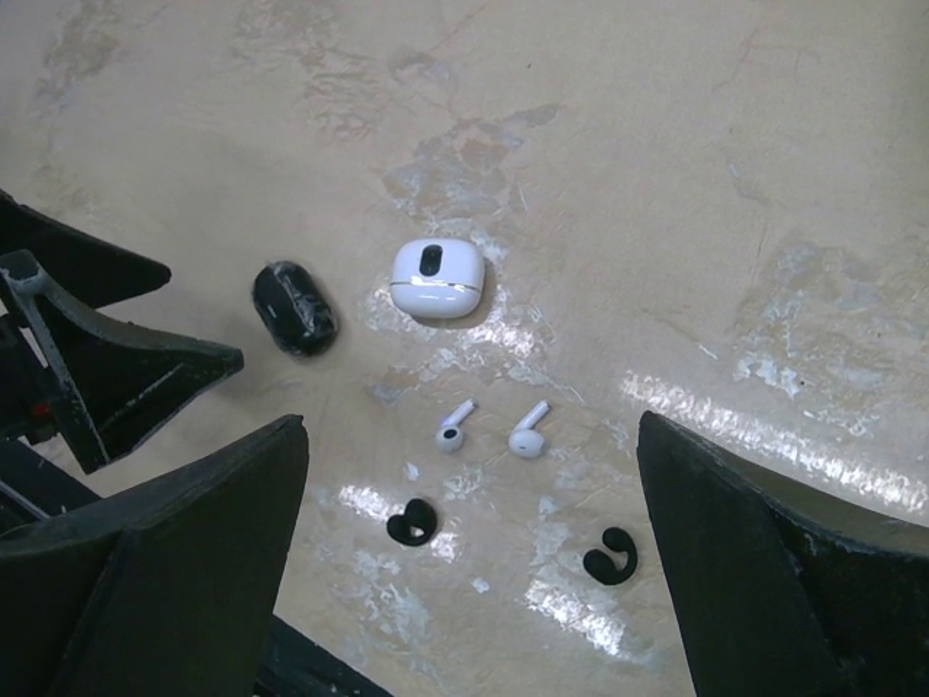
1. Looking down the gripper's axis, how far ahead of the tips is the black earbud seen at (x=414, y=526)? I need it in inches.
The black earbud seen at (x=414, y=526) is 1.7 in ahead.
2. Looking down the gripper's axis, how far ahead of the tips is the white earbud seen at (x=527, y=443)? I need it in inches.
The white earbud seen at (x=527, y=443) is 2.8 in ahead.
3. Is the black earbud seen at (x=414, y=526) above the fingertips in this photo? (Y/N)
N.
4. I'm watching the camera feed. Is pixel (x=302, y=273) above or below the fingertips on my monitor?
In the image, pixel (x=302, y=273) is above the fingertips.
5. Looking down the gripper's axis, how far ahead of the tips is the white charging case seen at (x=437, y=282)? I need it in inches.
The white charging case seen at (x=437, y=282) is 5.8 in ahead.
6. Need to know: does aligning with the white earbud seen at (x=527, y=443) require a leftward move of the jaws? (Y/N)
N
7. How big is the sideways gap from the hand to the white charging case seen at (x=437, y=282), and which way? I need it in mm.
It's 20 mm left.
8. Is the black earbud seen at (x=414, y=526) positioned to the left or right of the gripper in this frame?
Left, judging by the image.
